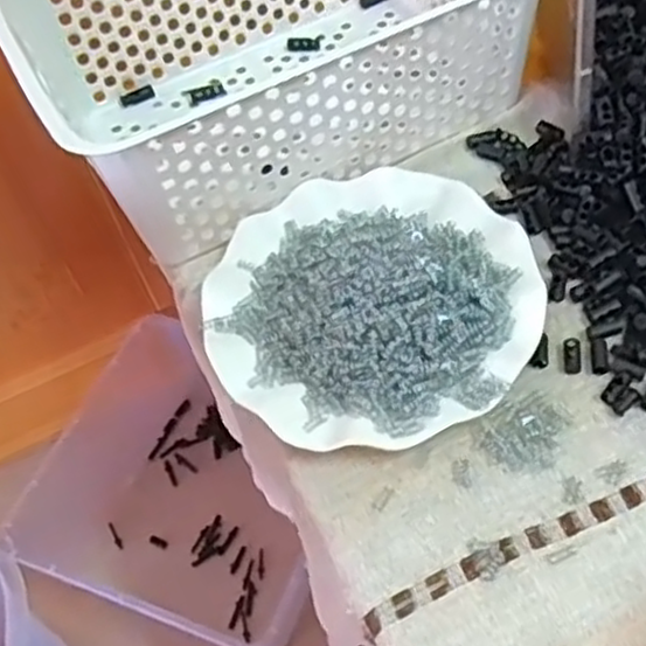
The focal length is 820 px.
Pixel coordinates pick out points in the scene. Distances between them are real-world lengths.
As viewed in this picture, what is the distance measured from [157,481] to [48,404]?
0.203 m

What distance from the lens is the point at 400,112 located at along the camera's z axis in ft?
1.640

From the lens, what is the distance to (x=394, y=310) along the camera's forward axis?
1.381 feet

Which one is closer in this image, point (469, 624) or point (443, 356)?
point (469, 624)

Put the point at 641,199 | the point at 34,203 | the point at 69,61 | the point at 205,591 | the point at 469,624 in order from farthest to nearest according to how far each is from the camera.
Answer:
the point at 205,591 > the point at 34,203 > the point at 69,61 > the point at 641,199 > the point at 469,624

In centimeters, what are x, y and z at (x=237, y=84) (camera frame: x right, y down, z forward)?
(-6.2, -17.6, 61.2)

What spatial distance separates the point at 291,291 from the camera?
0.456 metres

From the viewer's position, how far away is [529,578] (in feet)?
1.227

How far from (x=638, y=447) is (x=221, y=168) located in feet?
0.885

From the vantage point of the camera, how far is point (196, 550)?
0.928 meters

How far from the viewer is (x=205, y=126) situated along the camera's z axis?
434 mm

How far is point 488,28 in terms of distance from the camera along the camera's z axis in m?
0.485

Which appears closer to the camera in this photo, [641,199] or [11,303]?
[641,199]

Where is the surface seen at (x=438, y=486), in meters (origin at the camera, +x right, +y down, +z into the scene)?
(0.058, 0.081, 0.407)

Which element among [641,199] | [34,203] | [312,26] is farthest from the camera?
[34,203]

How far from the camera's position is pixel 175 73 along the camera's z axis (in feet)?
2.013

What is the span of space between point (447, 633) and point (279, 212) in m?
0.263

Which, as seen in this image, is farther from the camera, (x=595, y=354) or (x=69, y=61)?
(x=69, y=61)

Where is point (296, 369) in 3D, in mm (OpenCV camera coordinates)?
(-14, 25, 437)

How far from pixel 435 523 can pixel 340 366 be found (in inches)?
3.62

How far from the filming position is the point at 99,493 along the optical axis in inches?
37.23

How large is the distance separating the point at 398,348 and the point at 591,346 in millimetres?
107

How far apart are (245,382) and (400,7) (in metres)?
0.357
